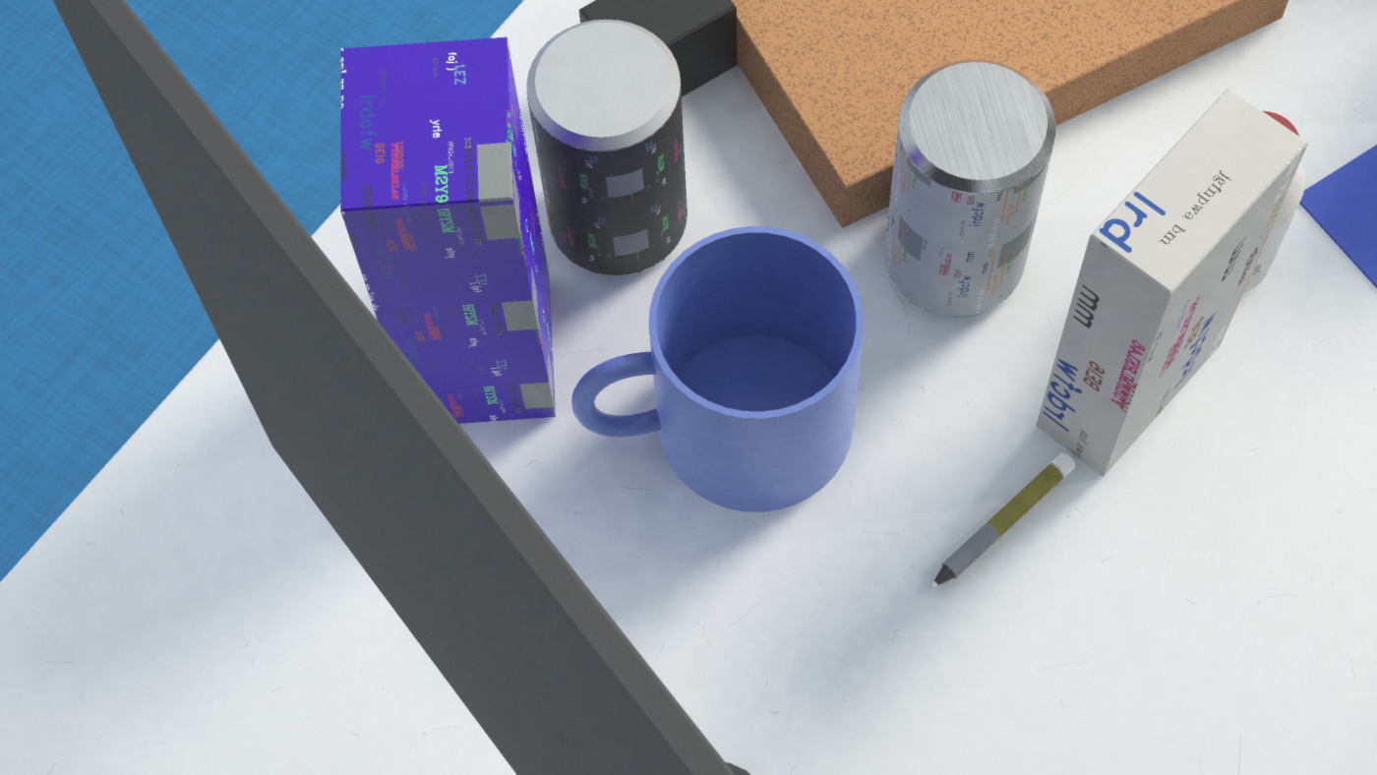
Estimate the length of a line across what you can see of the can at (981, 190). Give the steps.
Real size ≈ 6.4 cm
Opposite edges: (893, 173), (1039, 202)
Size in the image = √((1039 - 893)² + (202 - 173)²) = 149 px
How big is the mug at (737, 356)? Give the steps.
Real size ≈ 10.5 cm
Opposite edges: (650, 305), (853, 425)
Size in the image = √((853 - 650)² + (425 - 305)²) = 236 px
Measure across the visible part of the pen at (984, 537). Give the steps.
Real size ≈ 8.7 cm
Opposite edges: (931, 587), (1071, 457)
Size in the image = √((1071 - 931)² + (587 - 457)²) = 191 px
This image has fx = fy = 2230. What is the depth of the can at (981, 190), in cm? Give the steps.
Distance from the camera = focal length × real size / size in the image = 2230 × 6.4 / 149 = 95.8 cm
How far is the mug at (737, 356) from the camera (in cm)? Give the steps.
Distance from the camera = focal length × real size / size in the image = 2230 × 10.5 / 236 = 99.2 cm
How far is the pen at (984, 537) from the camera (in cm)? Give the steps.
Distance from the camera = focal length × real size / size in the image = 2230 × 8.7 / 191 = 101.6 cm
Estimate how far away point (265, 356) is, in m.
0.684
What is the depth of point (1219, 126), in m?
0.864
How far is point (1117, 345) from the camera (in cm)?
89.5
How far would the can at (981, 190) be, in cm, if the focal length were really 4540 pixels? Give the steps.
Distance from the camera = focal length × real size / size in the image = 4540 × 6.4 / 149 = 195.0 cm
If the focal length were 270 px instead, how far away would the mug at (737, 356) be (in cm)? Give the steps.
Distance from the camera = focal length × real size / size in the image = 270 × 10.5 / 236 = 12.0 cm
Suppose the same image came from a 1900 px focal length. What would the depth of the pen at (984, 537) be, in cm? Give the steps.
Distance from the camera = focal length × real size / size in the image = 1900 × 8.7 / 191 = 86.5 cm
